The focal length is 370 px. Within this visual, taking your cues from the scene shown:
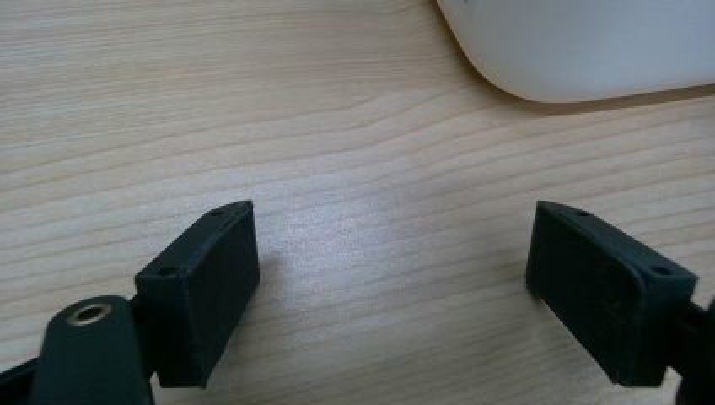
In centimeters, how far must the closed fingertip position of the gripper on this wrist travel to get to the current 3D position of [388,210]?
0.4

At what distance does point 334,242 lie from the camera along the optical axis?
108 mm

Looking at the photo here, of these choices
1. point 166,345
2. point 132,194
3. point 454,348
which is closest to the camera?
point 166,345

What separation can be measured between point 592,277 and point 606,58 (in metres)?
0.070

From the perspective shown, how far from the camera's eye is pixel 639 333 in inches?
2.43

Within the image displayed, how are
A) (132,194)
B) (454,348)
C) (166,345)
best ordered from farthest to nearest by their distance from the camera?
(132,194)
(454,348)
(166,345)

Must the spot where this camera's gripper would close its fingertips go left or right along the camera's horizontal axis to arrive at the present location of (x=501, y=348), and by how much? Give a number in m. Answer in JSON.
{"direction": "right", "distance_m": 0.027}

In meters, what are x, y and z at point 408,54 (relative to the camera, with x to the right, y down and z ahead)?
(0.021, -0.059, 0.146)

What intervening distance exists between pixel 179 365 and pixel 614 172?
0.135 m

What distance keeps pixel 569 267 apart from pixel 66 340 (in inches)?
3.62

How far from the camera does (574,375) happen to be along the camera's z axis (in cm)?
9.1

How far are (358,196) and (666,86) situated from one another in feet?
0.347

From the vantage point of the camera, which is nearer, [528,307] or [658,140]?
[528,307]

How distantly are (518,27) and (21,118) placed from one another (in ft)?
0.554

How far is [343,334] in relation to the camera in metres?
0.095

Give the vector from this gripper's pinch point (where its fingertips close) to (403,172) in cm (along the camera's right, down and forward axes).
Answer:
(0.5, -1.6, 0.7)

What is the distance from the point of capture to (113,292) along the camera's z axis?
100 mm

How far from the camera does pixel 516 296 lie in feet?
0.329

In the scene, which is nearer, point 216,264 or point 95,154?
point 216,264

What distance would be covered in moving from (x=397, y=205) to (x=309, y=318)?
43 mm

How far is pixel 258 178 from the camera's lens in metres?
0.118

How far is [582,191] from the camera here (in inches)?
4.58

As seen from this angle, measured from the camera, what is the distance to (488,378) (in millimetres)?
90

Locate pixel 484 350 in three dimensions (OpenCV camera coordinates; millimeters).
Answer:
(33, 38, 94)

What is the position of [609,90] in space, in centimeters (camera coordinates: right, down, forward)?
(8.0, -3.5, 11.5)

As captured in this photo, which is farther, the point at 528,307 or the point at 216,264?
the point at 528,307

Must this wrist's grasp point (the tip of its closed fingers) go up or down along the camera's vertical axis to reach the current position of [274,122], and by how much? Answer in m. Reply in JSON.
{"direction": "up", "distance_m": 0.035}
